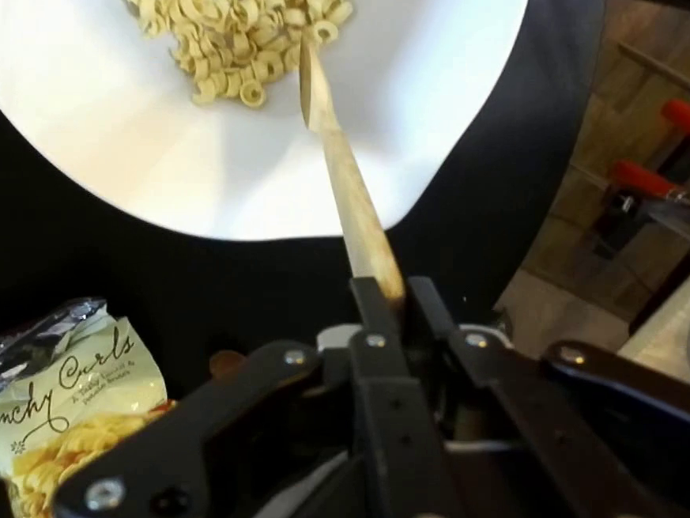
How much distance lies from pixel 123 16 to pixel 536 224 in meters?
0.440

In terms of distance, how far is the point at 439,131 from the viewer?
35.4 cm

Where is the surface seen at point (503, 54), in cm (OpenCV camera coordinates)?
(8.8, -11.5, 33.7)

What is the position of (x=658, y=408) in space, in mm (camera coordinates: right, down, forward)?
(56, 27, 110)

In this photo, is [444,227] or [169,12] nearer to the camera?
[169,12]

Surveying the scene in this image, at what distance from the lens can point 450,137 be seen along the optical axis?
35.4cm

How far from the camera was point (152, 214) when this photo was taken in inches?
12.59

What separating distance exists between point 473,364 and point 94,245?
443mm

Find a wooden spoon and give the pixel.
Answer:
(353, 189)

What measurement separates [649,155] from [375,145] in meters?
1.504

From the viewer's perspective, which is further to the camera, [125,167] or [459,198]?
[459,198]

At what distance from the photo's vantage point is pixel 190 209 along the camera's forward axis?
0.336 metres

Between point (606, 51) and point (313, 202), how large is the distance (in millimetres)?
1317

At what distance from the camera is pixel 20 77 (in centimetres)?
28.6

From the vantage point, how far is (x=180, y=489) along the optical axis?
8.4 cm

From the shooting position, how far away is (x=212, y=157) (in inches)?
14.48

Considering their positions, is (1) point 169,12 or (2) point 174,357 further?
(2) point 174,357

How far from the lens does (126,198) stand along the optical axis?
31.4 cm
